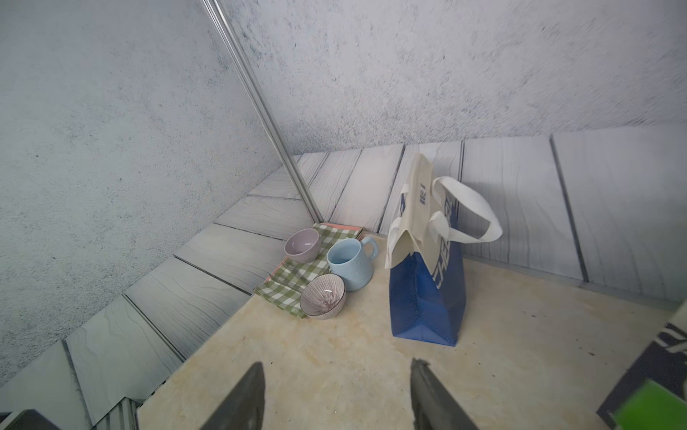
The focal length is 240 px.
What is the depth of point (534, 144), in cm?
36.7
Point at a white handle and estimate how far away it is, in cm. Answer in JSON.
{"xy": [456, 189], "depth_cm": 36.8}
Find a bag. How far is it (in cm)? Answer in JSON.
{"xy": [425, 284], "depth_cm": 38.0}
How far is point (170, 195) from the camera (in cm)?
59.7
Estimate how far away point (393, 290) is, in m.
0.384
